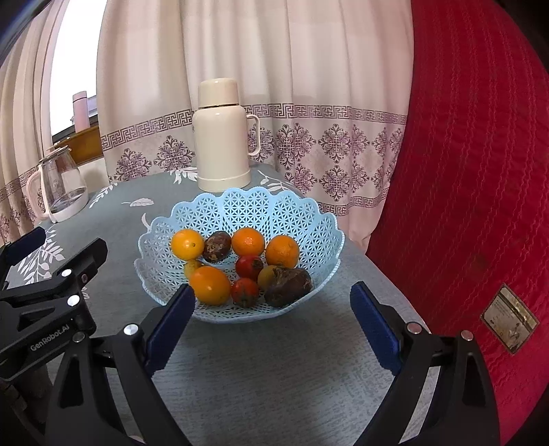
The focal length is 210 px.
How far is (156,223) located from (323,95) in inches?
27.96

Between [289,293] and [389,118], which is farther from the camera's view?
[389,118]

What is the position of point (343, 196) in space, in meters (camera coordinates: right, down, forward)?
(0.292, -0.122, 0.835)

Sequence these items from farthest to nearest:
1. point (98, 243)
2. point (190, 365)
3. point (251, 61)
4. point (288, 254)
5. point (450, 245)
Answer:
point (450, 245)
point (251, 61)
point (288, 254)
point (190, 365)
point (98, 243)

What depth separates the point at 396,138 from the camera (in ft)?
2.772

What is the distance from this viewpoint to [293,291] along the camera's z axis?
16.0cm

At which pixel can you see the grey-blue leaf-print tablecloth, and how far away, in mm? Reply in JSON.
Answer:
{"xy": [275, 360], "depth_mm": 140}

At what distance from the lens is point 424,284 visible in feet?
2.504

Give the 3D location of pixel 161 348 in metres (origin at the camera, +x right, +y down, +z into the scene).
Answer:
(-0.044, 0.048, 0.065)

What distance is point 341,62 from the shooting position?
1.849 feet

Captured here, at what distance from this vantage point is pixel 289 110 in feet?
1.911

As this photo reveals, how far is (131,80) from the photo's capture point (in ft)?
1.412

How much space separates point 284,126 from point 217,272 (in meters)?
0.553

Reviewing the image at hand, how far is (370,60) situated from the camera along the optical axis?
59.2 centimetres

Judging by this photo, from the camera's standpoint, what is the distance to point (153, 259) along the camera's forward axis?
19.3cm

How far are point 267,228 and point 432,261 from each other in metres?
0.850

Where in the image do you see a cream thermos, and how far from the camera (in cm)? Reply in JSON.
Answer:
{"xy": [221, 137], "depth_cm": 39.1}

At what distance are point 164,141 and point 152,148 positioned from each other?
0.158ft

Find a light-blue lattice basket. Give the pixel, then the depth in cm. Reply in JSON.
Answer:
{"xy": [240, 202], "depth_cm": 30.2}

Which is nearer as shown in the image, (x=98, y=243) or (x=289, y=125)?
(x=98, y=243)
